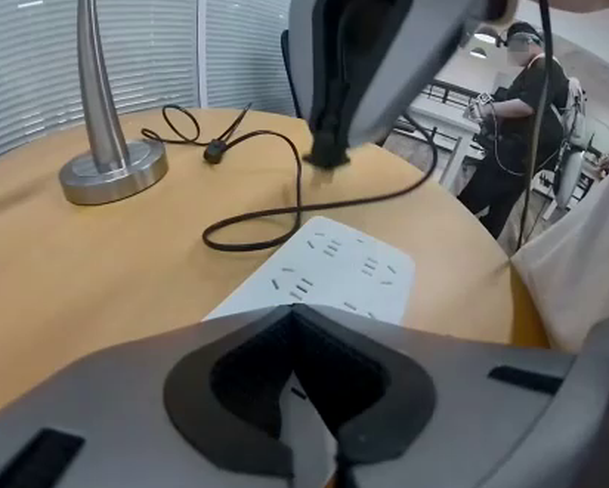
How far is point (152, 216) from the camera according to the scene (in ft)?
0.65

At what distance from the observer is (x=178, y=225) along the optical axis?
0.19m

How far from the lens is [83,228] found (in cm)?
16.7

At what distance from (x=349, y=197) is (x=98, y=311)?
27.0cm

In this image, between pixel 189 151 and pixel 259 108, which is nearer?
pixel 189 151

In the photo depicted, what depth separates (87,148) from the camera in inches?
11.53

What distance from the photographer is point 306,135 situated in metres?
0.44

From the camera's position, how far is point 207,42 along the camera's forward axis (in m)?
0.55

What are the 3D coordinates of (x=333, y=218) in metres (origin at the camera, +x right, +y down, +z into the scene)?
(0.030, -0.027, 0.233)

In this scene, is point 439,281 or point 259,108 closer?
point 439,281

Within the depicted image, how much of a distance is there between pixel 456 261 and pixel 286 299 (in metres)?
0.17

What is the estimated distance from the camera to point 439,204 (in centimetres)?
28.3

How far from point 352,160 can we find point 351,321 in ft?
1.06

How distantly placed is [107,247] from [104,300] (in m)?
0.06

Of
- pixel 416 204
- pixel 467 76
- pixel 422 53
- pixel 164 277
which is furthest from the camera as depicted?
pixel 467 76

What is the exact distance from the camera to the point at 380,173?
0.33 metres

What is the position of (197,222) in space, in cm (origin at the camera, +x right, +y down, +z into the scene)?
(-10.3, -1.8, 20.0)

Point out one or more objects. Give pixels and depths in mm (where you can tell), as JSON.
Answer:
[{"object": "white power strip", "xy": [336, 266], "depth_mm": 156}, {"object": "person", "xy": [535, 104]}, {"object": "black plug", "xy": [328, 154], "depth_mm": 109}]
